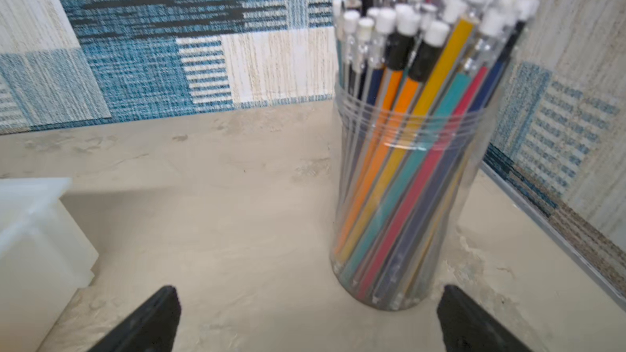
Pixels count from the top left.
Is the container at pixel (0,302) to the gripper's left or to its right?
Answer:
Hmm, left.
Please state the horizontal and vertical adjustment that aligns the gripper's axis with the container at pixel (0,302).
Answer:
Move 17.7 cm to the left and 5.5 cm down.
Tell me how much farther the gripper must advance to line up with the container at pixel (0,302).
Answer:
4.1 cm along the approach axis.
